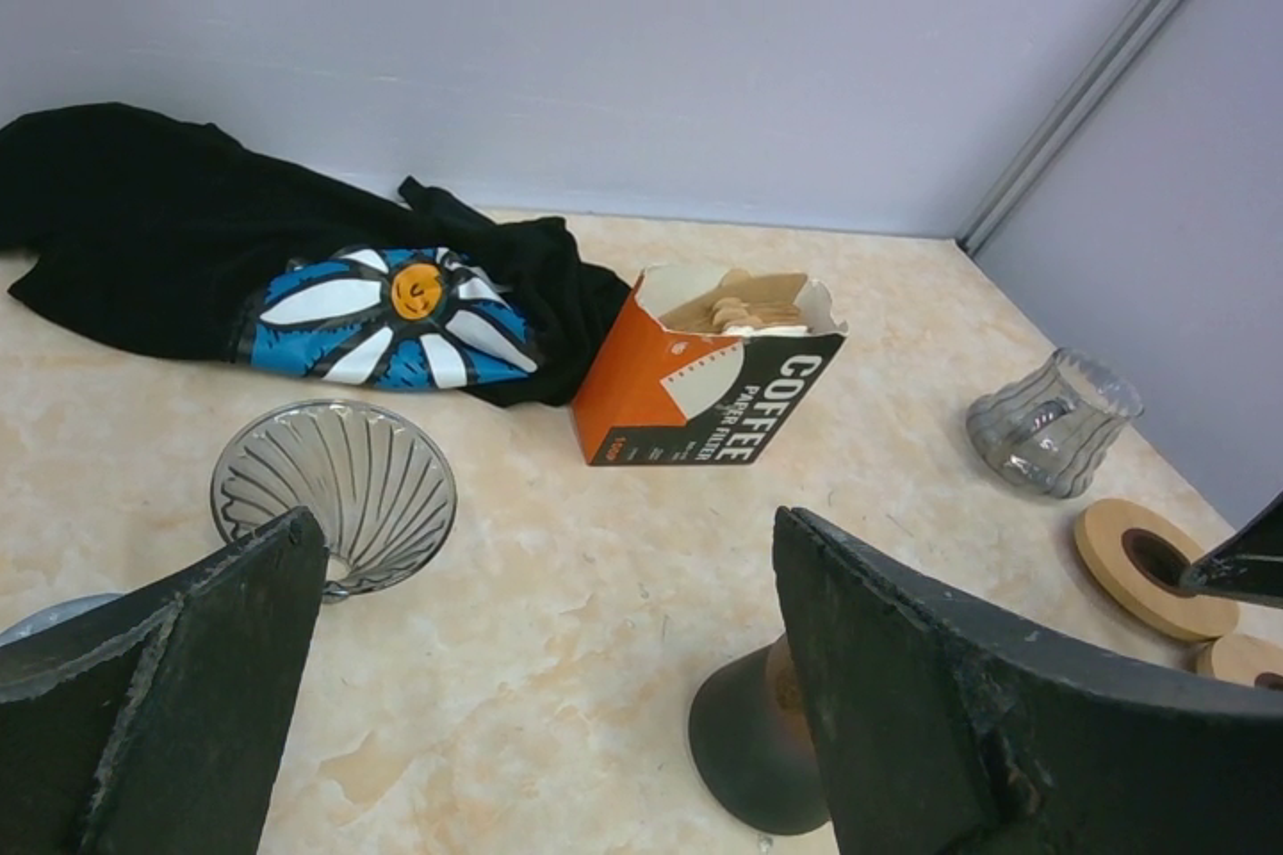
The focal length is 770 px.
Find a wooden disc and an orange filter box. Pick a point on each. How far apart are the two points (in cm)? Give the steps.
Wooden disc: at (1135, 547), depth ~ 60.0 cm
Orange filter box: at (688, 396), depth ~ 47.9 cm
Offset across the image ~ 39.3 cm
Depth offset = 60.0 - 47.9 = 12.1 cm
Total distance = sqrt(offset across the image**2 + depth offset**2) = sqrt(39.3**2 + 12.1**2) = 41.1 cm
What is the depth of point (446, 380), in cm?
51.1
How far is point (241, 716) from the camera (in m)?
0.110
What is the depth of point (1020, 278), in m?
0.934
